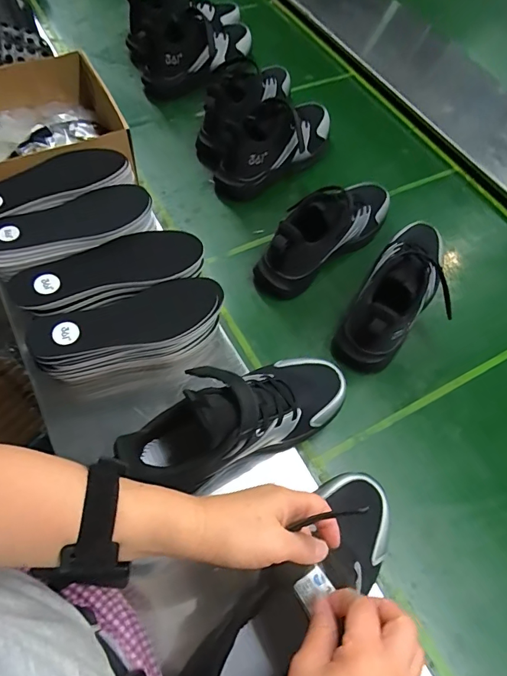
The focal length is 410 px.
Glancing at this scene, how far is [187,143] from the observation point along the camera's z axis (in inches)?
29.13

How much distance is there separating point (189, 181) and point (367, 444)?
1.667ft

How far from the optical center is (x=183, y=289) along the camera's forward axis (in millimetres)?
498

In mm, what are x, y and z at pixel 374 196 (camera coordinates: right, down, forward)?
(187, -219, 637)

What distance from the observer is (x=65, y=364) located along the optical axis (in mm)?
451

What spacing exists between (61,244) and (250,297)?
0.258 m

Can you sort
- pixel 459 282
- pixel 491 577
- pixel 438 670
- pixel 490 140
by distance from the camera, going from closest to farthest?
pixel 438 670, pixel 491 577, pixel 459 282, pixel 490 140

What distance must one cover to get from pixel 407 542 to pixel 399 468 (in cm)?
8.0

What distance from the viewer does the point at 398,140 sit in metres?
0.792

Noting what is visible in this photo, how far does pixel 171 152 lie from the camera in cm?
73.9

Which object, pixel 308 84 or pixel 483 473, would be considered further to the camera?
pixel 308 84

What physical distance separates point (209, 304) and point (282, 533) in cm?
26.9

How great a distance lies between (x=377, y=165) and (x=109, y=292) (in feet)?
1.788

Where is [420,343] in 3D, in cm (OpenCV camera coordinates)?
(23.6, 0.7, 58.1)

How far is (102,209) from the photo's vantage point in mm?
512

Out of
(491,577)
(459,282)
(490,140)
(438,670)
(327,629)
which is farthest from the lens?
(490,140)

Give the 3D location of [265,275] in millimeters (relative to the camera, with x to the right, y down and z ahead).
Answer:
(17, -87, 572)

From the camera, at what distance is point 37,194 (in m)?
0.507

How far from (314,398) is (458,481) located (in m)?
0.208

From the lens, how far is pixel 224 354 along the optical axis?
21.11 inches

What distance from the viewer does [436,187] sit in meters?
0.723

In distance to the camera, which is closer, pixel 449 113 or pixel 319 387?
pixel 319 387

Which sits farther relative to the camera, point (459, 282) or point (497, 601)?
point (459, 282)
